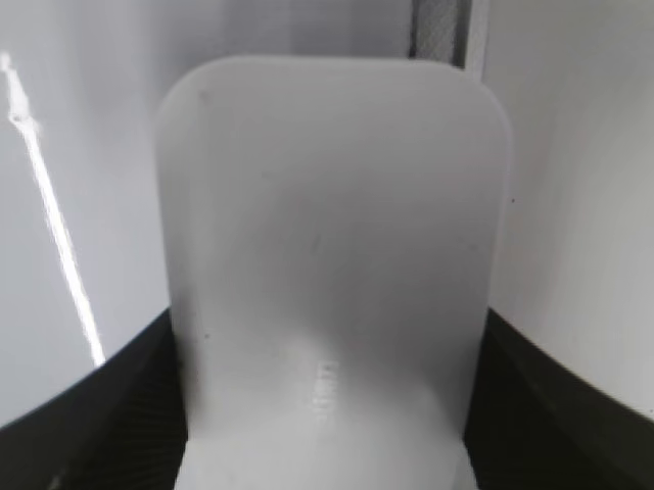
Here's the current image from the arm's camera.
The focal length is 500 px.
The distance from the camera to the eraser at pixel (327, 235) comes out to 10 cm.
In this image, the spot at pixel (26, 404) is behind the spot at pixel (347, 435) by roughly 9 cm.
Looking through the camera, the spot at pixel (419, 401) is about 11 cm away.
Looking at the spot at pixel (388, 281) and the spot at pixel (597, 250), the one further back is the spot at pixel (597, 250).
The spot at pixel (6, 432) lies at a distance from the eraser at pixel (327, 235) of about 6 cm.
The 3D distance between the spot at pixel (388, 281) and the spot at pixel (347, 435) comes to 4 cm.
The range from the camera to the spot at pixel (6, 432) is 7 cm.
